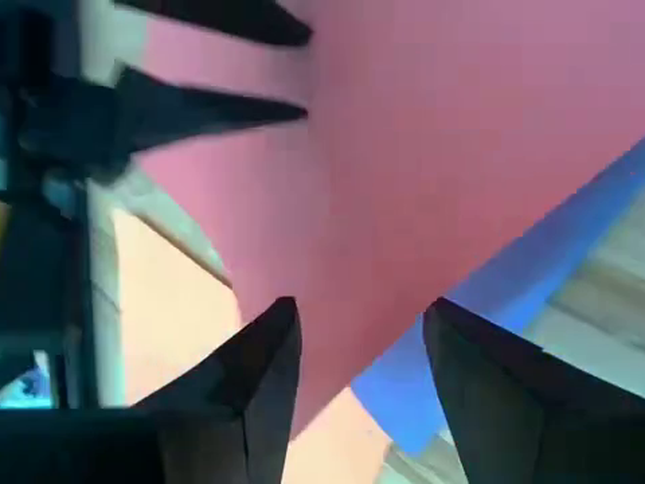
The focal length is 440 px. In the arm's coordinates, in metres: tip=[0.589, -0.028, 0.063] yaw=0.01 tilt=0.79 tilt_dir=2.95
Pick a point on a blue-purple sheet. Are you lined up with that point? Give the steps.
Blue-purple sheet: at (531, 269)
Where the gripper would land if it went straight down: (477, 273)
Gap right in the picture ≈ 0.018 m
Gap up in the picture ≈ 0.005 m
Picture right, in the arm's axes = (cos(yaw), sin(yaw)) = (cos(0.01), sin(0.01)) = (1.000, 0.010)
Picture up, in the arm's axes = (-sin(yaw), cos(yaw)) = (-0.010, 1.000)
Move = gap right × picture right + gap up × picture up = 0.018 × (1.000, 0.010) + 0.005 × (-0.010, 1.000) = (0.018, 0.005) m
Target = tip + move = (0.589, -0.028) + (0.018, 0.005) = (0.607, -0.023) m
Length of the move = √(0.018² + 0.005²) = 0.019 m
Lined up (within 0.02 m)? 0.019 < 0.02, so yes
